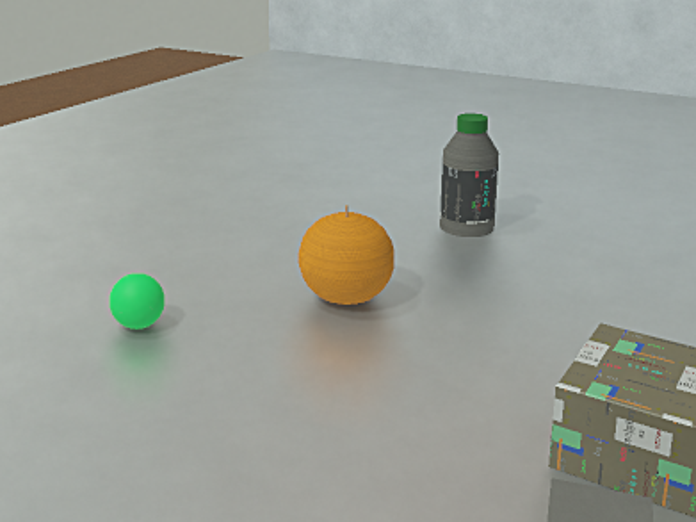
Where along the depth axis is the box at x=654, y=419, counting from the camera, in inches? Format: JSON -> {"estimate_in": 21.1}
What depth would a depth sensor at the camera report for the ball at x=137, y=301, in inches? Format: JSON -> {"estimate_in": 27.7}
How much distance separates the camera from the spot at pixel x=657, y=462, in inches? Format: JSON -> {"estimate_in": 21.4}
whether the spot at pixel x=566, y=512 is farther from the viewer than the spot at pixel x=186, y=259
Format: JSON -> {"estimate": false}
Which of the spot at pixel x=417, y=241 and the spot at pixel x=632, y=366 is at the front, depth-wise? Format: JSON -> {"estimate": "spot at pixel x=632, y=366"}
